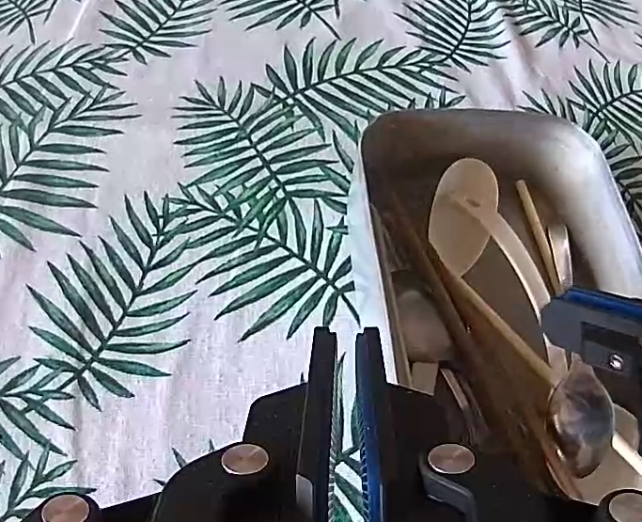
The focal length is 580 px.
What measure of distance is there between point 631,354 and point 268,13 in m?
0.310

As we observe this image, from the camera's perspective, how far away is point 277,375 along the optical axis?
0.244 metres

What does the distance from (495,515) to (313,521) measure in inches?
0.98

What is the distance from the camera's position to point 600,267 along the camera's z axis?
0.841 ft

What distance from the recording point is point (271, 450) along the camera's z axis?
88 mm

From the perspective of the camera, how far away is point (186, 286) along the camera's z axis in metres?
0.260

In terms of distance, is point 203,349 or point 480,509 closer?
point 480,509

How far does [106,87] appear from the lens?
12.45 inches

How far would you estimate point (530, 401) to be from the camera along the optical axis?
0.227 m

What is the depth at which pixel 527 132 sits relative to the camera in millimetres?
265

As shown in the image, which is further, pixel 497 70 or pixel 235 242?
pixel 497 70

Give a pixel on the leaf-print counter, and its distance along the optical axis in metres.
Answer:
(20, 127), 0.292 metres

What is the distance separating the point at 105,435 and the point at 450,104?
26.1 cm

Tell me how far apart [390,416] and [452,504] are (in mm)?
21

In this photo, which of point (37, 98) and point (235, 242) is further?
point (37, 98)

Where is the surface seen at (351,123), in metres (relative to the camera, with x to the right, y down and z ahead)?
(0.017, -0.077, 0.318)

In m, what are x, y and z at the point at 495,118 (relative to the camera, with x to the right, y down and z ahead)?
(0.083, -0.067, 0.260)

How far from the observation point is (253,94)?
0.322 metres
